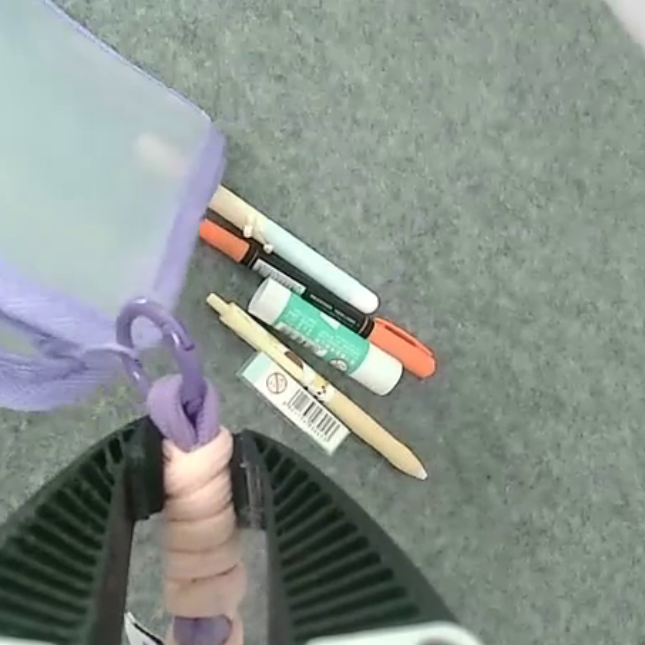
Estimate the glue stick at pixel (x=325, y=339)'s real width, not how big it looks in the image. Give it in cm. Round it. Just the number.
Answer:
2
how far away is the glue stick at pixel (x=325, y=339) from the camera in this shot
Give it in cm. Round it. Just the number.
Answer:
31
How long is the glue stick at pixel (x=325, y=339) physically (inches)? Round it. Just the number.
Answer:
3
